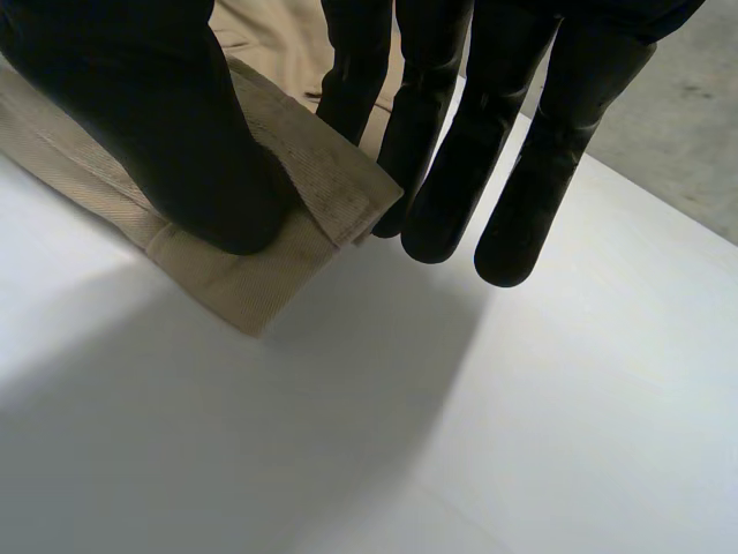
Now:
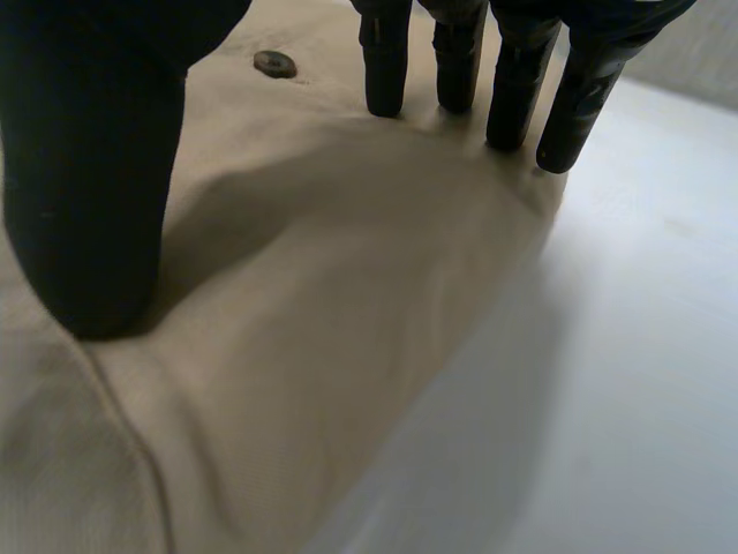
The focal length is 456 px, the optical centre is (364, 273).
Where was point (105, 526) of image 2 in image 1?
out of view
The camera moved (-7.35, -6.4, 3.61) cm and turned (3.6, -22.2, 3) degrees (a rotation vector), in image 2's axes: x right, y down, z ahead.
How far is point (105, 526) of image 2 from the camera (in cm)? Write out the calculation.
Match in image 1: out of view, so can't triangulate
Estimated depth ≈ 13.2 cm
